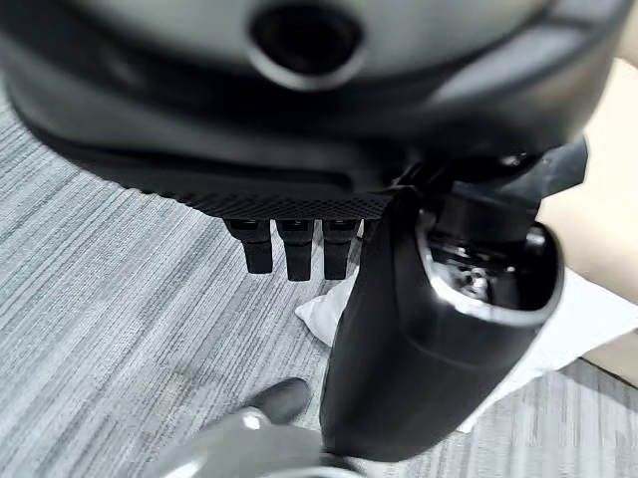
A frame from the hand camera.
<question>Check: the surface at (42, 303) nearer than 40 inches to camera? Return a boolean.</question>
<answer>True</answer>
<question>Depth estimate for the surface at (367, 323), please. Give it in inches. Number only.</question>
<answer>3.2</answer>
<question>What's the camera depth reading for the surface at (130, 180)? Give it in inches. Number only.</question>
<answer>2.8</answer>
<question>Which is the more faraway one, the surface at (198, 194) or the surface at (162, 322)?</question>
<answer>surface at (162, 322)</answer>
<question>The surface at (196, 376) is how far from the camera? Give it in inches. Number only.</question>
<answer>22.0</answer>
